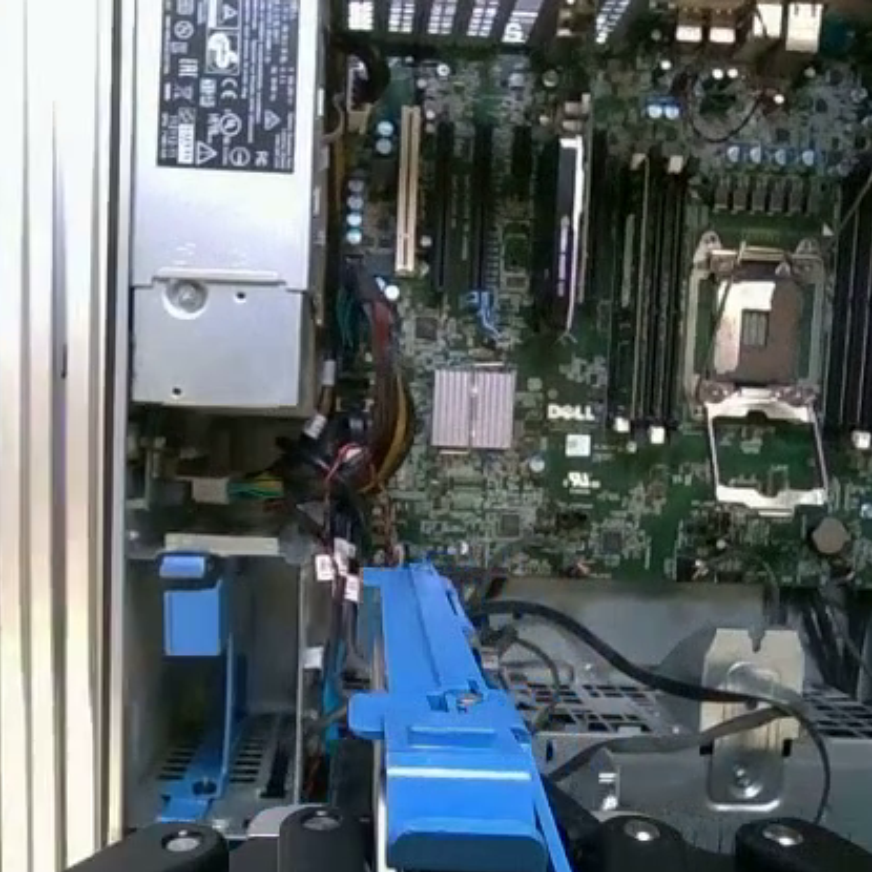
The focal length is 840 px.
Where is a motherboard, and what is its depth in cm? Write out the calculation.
Position in the image: (641, 253)
Edge pixels: (622, 576), (636, 47)
Size in the image = sqrt((636 - 622)^2 + (576 - 47)^2) = 529 px
Actual size ≈ 29.3 cm
Distance = focal length * actual size / size in the image = 840 * 29.3 / 529 = 46.5 cm
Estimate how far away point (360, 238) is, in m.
0.455
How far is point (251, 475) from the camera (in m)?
0.405
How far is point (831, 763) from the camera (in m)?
0.398
